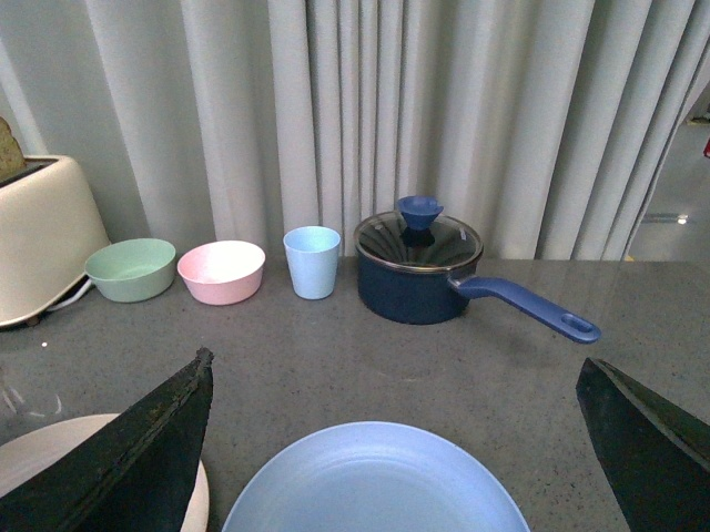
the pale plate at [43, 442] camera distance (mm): 379
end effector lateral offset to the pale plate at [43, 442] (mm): left by 279
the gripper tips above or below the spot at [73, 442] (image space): above
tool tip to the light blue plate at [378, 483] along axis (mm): 153
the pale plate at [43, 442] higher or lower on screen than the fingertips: lower
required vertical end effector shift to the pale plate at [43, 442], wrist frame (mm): down by 249
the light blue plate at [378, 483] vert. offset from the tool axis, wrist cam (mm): down by 268
